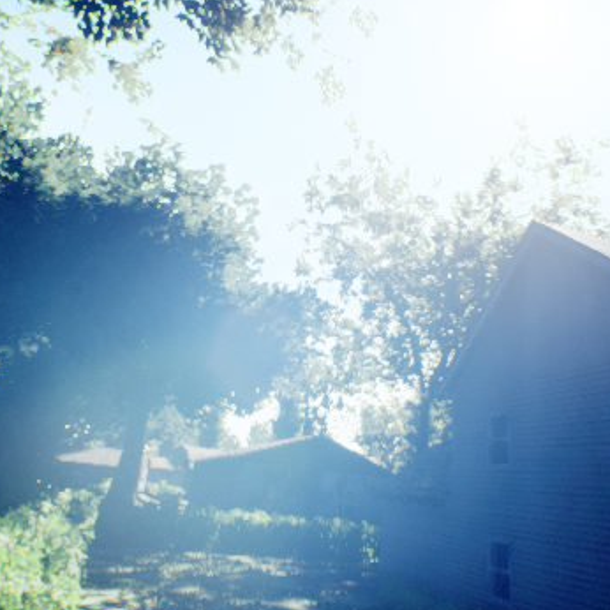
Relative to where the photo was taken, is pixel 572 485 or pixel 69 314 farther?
pixel 69 314

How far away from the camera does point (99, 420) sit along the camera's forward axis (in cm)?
7282

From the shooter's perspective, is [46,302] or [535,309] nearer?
[535,309]

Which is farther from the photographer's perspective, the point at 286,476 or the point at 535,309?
the point at 286,476

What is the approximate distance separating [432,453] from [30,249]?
93.9 ft

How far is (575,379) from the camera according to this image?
14.3 metres

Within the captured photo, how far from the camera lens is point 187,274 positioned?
120 ft

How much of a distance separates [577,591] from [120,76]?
14.6m

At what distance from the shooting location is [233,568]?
918 inches

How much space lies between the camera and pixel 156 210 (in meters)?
41.7

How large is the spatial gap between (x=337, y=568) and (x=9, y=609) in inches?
974

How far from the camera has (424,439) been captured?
39360 mm

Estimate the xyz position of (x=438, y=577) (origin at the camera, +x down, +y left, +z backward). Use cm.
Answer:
(874, -432, -1854)

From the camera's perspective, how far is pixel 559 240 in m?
15.0

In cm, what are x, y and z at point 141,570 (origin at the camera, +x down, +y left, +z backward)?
(935, 576, -2063)

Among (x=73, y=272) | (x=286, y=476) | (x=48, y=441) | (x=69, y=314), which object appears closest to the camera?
(x=48, y=441)

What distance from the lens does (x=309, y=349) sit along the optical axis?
3843 cm

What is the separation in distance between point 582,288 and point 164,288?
27.3 metres

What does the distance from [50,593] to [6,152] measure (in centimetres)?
3975

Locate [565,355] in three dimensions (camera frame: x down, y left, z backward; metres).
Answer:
(1.30, -6.90, -14.84)

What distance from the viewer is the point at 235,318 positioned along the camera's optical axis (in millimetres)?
40537

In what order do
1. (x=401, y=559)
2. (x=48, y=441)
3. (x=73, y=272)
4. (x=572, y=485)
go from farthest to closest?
(x=73, y=272) > (x=48, y=441) > (x=401, y=559) > (x=572, y=485)

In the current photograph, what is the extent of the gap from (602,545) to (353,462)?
1010 inches
